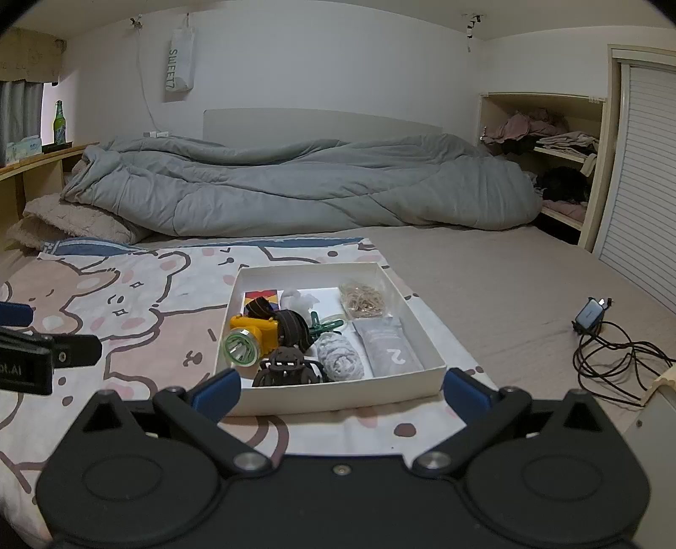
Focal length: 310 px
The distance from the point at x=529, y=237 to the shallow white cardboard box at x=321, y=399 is 1075 millimeters.
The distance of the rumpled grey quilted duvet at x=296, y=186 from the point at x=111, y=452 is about 971 millimeters.
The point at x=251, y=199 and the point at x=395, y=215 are 468 millimeters apart.
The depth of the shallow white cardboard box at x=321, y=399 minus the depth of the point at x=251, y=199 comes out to -558 millimeters.
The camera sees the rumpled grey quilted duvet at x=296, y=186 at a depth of 939 millimeters.
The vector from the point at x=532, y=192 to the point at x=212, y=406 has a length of 1368 millimeters.
